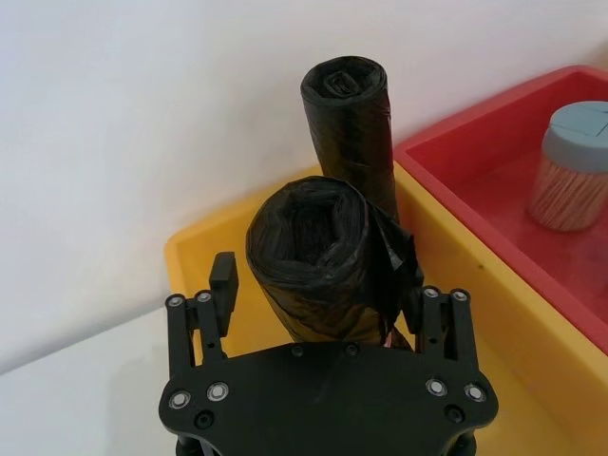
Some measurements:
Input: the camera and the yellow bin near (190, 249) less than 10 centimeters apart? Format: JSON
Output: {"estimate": false}
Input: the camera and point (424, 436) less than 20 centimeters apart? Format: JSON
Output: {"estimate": true}
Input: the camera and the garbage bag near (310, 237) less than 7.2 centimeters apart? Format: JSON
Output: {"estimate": false}
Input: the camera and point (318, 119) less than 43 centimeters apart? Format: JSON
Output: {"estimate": true}
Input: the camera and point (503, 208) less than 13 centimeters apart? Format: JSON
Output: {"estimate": false}
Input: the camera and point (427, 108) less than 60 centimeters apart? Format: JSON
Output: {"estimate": true}
